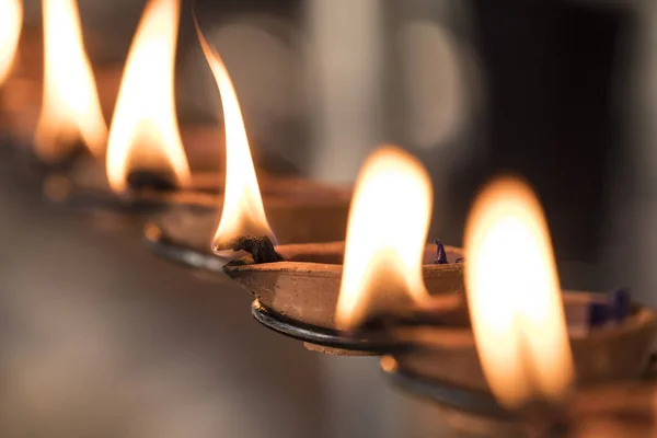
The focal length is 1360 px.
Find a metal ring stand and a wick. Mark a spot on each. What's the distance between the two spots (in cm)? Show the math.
Metal ring stand: at (313, 332), depth ≈ 35.6 cm
Wick: at (256, 249), depth ≈ 37.2 cm
Offset in the image plane ≈ 2.7 cm
Depth offset = 37.2 - 35.6 = 1.6 cm
Straight-line distance = sqrt(offset in the image plane^2 + depth offset^2) = sqrt(2.7^2 + 1.6^2) = 3.1 cm
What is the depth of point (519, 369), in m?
0.303
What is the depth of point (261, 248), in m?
0.372
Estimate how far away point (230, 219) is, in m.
0.410
